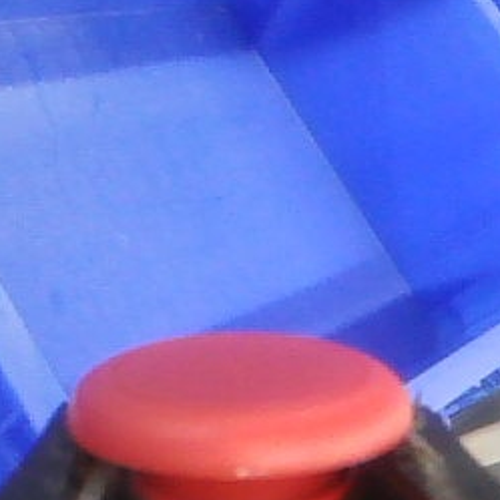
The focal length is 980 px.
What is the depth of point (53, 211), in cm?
53.6
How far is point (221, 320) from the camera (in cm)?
57.2
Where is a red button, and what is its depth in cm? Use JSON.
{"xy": [233, 424], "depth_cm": 8.1}
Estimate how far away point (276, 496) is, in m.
0.08
